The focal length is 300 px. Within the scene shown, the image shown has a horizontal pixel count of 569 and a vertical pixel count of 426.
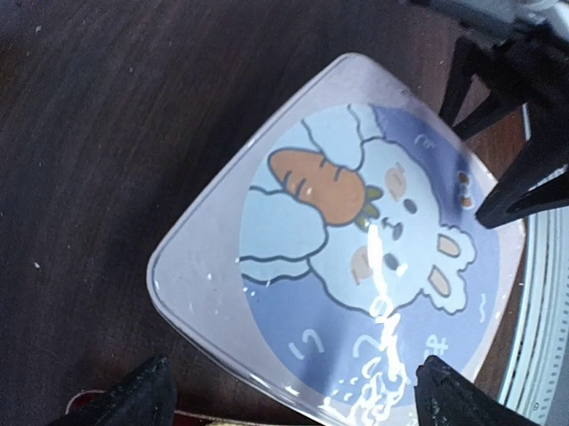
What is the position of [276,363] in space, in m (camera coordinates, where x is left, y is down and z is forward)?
(0.006, 0.058, 0.114)

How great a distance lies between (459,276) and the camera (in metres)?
0.144

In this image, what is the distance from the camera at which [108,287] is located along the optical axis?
16.3cm

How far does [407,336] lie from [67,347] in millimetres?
207

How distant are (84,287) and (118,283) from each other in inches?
0.99

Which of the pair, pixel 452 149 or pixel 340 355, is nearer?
pixel 340 355

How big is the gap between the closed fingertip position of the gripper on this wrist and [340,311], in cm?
4.0

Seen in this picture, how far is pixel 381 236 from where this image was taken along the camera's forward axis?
136 millimetres

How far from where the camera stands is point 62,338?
148 mm

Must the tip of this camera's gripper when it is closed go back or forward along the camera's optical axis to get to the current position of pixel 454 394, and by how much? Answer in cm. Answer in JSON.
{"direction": "back", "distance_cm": 2.8}

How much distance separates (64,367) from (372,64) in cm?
28.0

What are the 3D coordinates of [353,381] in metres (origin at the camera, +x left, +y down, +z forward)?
(-0.028, 0.071, 0.120)

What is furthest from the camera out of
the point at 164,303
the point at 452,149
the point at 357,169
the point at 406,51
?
the point at 406,51

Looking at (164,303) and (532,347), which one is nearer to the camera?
(164,303)

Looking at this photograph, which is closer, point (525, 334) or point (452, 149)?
point (452, 149)

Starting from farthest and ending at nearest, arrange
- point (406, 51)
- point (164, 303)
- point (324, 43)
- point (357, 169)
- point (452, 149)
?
point (406, 51), point (324, 43), point (452, 149), point (357, 169), point (164, 303)

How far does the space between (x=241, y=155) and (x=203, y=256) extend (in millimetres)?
46

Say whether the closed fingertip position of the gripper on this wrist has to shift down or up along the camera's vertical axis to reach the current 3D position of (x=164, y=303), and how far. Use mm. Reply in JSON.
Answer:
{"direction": "up", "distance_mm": 21}

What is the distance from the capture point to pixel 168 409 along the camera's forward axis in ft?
0.280

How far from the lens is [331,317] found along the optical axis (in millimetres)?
123

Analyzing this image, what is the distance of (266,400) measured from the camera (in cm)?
17.3

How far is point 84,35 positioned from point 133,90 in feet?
0.305

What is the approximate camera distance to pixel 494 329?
146 millimetres

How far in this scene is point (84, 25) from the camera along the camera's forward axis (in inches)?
7.24

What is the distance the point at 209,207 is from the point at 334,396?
0.324 ft

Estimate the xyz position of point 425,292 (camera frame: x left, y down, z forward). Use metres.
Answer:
(-0.066, 0.035, 0.136)

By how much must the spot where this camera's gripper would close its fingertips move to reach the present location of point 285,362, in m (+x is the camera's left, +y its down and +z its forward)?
(0.004, 0.005, 0.022)
